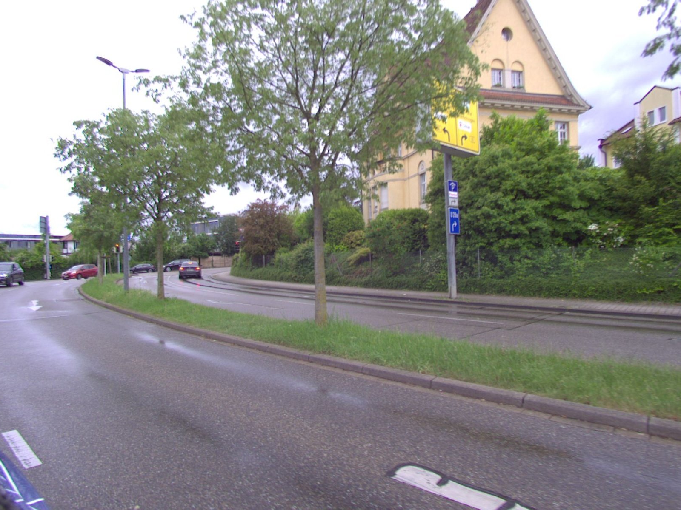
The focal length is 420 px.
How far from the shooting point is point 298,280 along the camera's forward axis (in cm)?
2515

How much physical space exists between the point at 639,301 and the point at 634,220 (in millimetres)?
3665

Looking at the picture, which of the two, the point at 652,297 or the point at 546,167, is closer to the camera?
the point at 652,297

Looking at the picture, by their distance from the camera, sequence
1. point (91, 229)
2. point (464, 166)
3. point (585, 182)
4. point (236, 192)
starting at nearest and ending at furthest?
point (236, 192), point (585, 182), point (464, 166), point (91, 229)

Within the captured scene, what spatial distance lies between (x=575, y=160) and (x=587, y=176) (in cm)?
104

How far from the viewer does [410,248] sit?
20.9 meters

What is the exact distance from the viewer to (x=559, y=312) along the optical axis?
11939 millimetres

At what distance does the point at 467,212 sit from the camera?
1731 centimetres

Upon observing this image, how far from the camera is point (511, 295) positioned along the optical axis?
15.2 metres

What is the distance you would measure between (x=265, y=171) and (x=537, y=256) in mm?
11389

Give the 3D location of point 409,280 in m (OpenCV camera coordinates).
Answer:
(2.99, 1.08, 18.54)

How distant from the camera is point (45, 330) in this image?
946cm

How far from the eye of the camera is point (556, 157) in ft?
50.0

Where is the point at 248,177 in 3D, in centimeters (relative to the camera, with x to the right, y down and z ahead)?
(-189, -155, 872)

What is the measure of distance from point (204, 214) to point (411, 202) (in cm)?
1898

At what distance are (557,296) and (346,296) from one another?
318 inches

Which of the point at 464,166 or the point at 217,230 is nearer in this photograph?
the point at 464,166

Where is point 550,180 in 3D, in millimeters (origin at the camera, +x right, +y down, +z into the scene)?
(7579, -2602, 15369)

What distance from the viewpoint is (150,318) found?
1065 centimetres

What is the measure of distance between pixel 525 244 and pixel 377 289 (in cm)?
682

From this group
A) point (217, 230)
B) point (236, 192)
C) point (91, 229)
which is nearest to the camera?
point (236, 192)

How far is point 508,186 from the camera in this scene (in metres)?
15.5

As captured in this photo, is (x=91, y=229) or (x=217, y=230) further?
(x=217, y=230)
